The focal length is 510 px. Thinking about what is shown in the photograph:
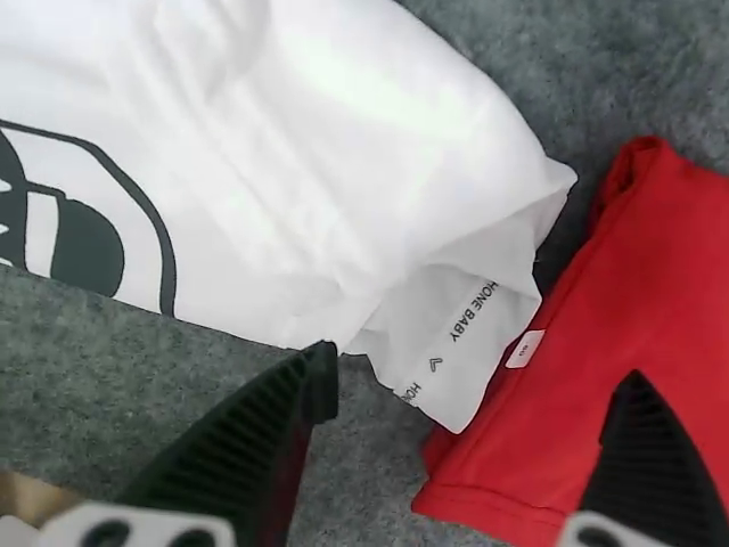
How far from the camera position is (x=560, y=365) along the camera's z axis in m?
0.191

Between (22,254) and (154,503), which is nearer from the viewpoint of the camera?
(154,503)

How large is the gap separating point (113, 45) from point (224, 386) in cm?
12.4

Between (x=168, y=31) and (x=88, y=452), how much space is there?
15.8 cm

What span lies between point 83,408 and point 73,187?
0.084 meters

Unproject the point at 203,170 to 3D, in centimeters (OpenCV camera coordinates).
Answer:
(-5.9, -3.5, 17.6)

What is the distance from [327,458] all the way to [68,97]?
6.46 inches

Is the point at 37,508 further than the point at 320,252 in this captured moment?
Yes

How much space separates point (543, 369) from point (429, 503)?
0.069 metres

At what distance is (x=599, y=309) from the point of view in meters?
0.186

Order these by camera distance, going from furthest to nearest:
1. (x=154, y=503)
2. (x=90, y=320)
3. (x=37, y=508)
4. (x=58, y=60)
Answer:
(x=37, y=508) → (x=90, y=320) → (x=58, y=60) → (x=154, y=503)

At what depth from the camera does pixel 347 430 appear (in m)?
0.215

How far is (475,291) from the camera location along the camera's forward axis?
18.7 centimetres

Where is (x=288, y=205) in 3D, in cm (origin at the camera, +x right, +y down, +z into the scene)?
(-3.1, -2.4, 18.0)

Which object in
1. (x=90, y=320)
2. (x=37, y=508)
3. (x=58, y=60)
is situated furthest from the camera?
(x=37, y=508)

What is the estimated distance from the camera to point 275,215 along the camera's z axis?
7.11 inches

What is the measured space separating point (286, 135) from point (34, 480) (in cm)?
16.9

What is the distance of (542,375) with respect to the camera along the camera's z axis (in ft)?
0.625

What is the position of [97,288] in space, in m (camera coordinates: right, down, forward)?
(-0.098, 0.005, 0.182)

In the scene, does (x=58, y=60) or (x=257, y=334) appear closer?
(x=58, y=60)

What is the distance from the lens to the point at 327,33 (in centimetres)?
16.6

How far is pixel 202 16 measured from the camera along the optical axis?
162 mm

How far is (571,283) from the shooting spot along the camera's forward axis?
0.596 feet
